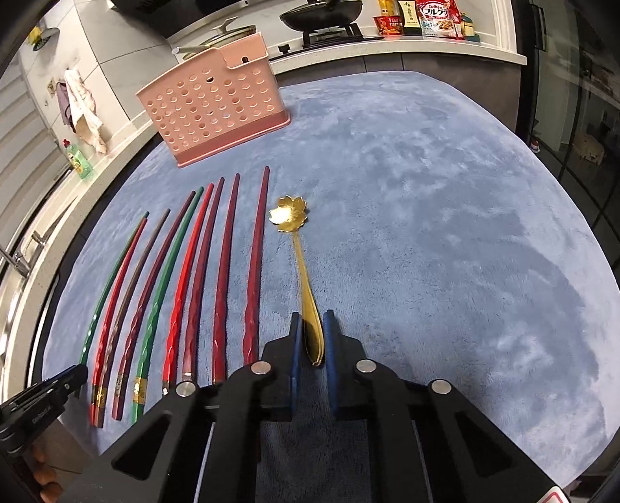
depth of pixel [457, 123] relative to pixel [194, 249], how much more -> 0.03 meters
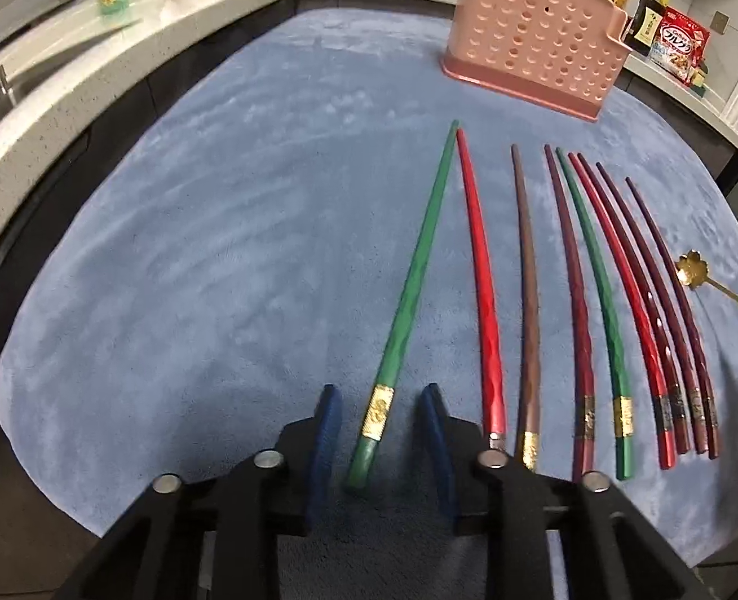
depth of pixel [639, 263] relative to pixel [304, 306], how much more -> 0.03 meters
